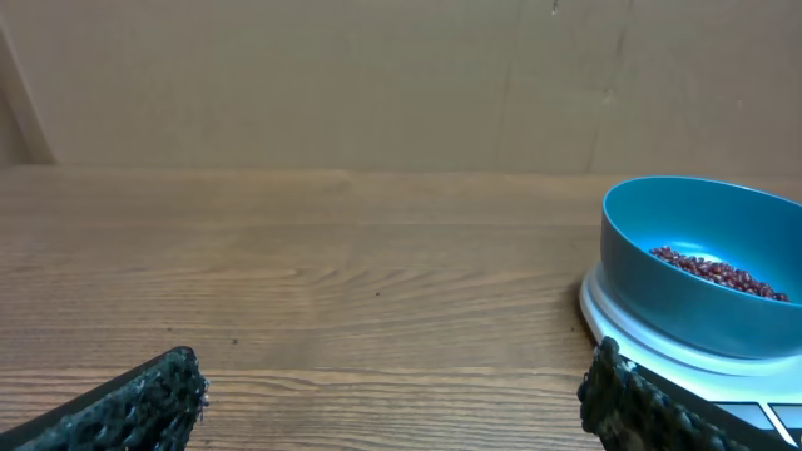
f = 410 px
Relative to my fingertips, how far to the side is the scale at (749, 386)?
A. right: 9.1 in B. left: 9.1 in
A
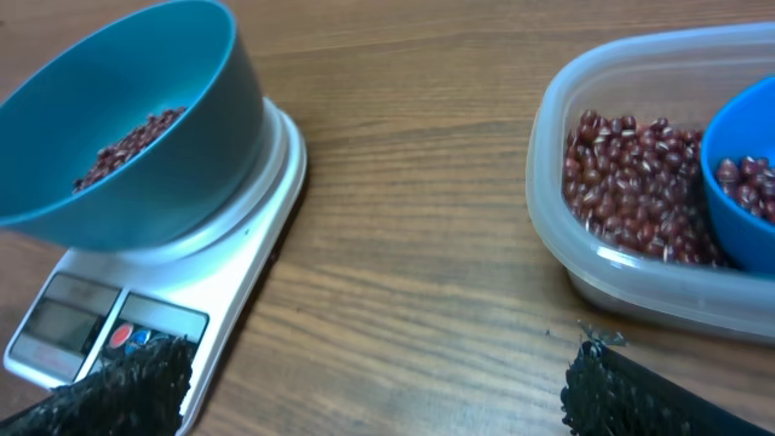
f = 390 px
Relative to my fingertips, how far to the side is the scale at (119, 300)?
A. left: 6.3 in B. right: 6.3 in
A
